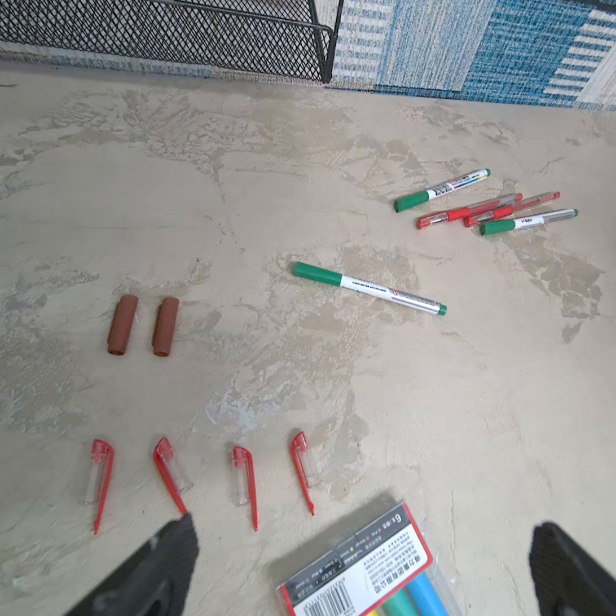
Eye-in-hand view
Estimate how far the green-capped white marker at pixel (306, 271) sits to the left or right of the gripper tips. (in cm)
left: 4.5
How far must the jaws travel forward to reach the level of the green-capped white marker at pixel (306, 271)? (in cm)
25.5
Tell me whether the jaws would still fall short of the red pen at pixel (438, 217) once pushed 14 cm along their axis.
Yes
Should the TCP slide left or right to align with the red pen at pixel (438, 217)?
right
